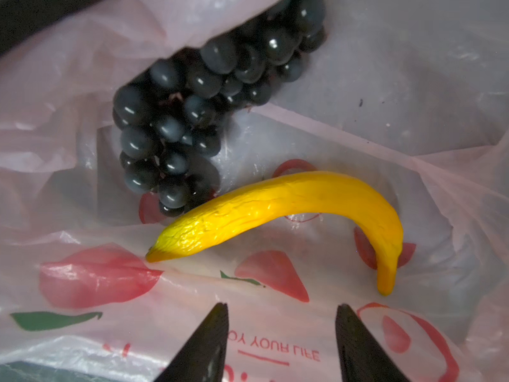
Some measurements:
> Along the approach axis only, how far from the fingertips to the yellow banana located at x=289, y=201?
2.4 in.
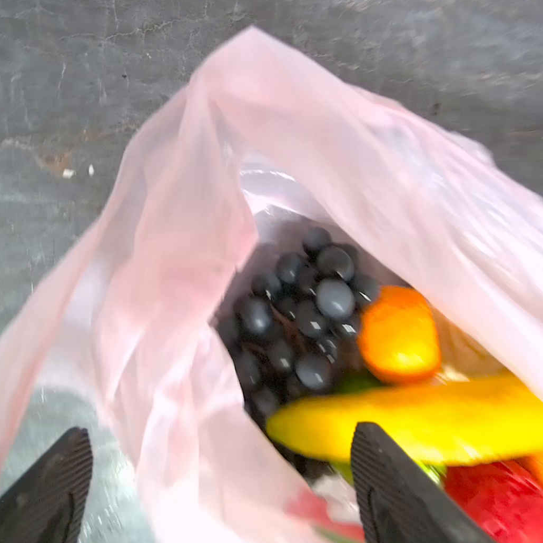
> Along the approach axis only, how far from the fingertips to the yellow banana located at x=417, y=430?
2.1 in.
